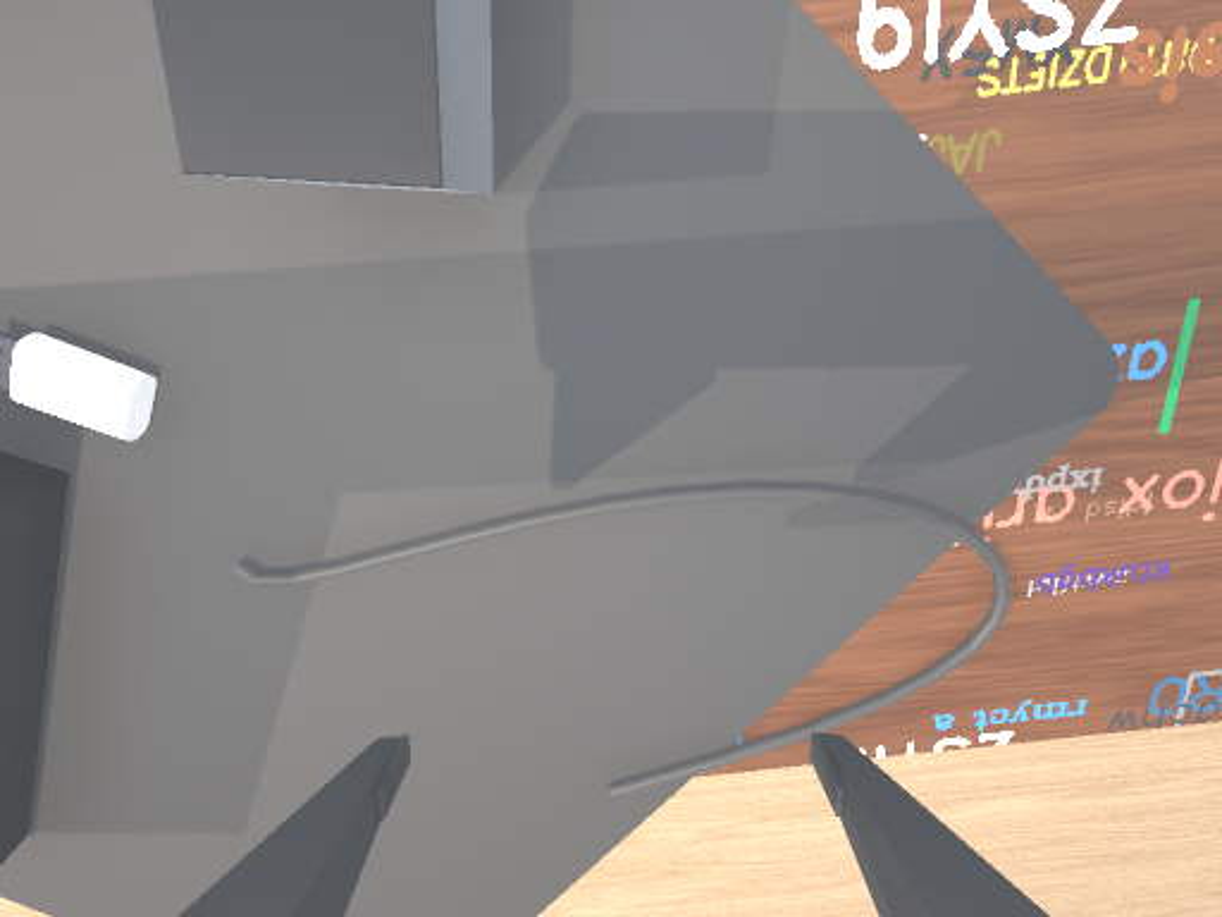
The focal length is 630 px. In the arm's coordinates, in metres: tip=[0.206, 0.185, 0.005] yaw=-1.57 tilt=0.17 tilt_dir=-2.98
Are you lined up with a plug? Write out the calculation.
Plug: pixel (77, 385)
Spot straight below the gripper: (601, 528)
Offset right in the picture ~ -0.136 m
Offset up in the picture ~ 0.050 m
Picture right, in the arm's axes = (cos(yaw), sin(yaw)) = (cos(-1.57), sin(-1.57)) = (0.001, -1.000)
Picture up, in the arm's axes = (-sin(yaw), cos(yaw)) = (1.000, 0.001)
Move = offset right * picture right + offset up * picture up = -0.136 * (0.001, -1.000) + 0.050 * (1.000, 0.001) = (0.050, 0.136) m
Goal = tip + move = (0.206, 0.185) + (0.050, 0.136) = (0.256, 0.321) m
Distance to move = sqrt(0.050**2 + 0.136**2) = 0.145 m
Lined up (within 0.02 m)? 0.145 >= 0.02, so no
